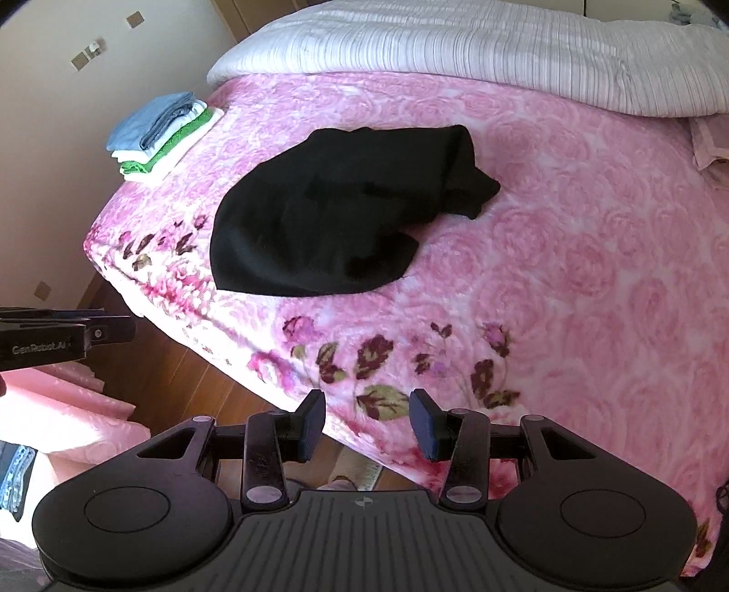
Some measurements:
In this picture, how far from the camera is the surface at (516,339) (cm)?
Answer:
40.6 centimetres
whats closer to the camera the surface at (98,365) or the surface at (326,99)
Answer:
the surface at (326,99)
Tell me which of the surface at (530,59) and the surface at (364,334) is more distant from the lens.
Answer:
the surface at (530,59)
Identify whichever of the surface at (425,209) and the surface at (195,274) lies farther from the camera.
Answer:
the surface at (195,274)
